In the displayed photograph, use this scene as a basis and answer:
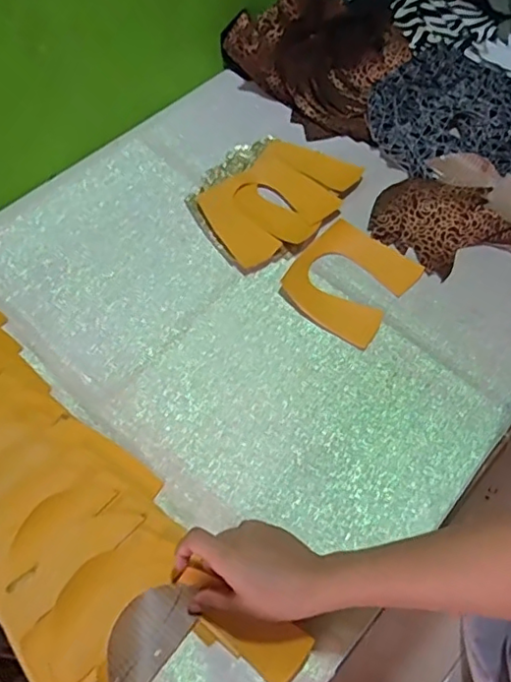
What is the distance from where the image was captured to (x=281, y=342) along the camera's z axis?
2.096 ft

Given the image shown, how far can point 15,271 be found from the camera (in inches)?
27.65

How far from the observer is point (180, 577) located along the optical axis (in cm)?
52.0

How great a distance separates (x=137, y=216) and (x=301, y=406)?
1.032ft

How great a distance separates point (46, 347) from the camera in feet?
2.141

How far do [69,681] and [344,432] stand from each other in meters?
0.304

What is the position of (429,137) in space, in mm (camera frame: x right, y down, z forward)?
(227, -263, 740)

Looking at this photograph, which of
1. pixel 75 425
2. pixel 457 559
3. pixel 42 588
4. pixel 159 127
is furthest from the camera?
pixel 159 127

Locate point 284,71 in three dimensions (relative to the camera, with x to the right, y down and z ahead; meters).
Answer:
(0.042, -0.359, 0.780)

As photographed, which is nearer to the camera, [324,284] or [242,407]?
[242,407]

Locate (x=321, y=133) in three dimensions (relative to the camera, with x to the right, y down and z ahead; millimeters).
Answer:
(92, -279, 783)

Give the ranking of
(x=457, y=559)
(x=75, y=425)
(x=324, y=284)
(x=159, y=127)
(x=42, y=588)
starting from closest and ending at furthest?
(x=457, y=559) → (x=42, y=588) → (x=75, y=425) → (x=324, y=284) → (x=159, y=127)

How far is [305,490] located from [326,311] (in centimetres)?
19.4

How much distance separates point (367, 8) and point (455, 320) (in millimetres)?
449

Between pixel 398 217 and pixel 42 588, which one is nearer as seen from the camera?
pixel 42 588

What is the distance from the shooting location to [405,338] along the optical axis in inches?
24.83

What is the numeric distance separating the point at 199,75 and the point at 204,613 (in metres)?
0.685

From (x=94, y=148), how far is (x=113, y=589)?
53.0 cm

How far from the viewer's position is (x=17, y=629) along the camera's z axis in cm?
50.0

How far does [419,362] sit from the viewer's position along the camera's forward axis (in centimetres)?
61.6

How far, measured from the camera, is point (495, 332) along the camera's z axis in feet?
2.071

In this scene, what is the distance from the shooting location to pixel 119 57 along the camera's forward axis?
70.3 cm

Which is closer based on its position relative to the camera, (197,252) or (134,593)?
(134,593)
